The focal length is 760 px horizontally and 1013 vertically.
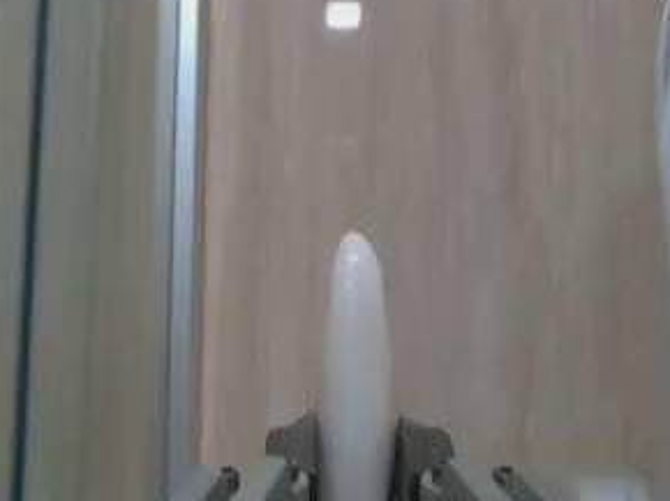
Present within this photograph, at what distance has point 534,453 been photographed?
0.800m

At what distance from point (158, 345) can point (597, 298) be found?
0.479 metres

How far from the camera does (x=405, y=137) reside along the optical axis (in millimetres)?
858

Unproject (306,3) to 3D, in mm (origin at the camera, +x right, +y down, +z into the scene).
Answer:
(-37, -219, 883)

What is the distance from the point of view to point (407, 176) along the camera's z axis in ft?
2.789

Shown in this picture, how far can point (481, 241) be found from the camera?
32.99 inches

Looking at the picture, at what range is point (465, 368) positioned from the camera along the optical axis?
0.815 meters

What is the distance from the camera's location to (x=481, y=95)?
865 mm

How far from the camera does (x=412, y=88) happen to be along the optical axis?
0.867 m

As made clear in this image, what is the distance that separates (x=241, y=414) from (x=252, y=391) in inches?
0.86

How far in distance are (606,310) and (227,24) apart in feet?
1.626

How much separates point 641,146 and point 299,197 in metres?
0.380

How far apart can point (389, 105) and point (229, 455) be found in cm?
34.3

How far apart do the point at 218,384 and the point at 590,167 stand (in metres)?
0.454

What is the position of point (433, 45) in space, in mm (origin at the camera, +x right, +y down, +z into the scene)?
(112, -180, 875)

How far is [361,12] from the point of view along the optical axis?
0.881m

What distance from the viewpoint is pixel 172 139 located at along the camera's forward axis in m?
0.830

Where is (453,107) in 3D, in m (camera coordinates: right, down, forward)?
(0.135, -0.123, 0.863)
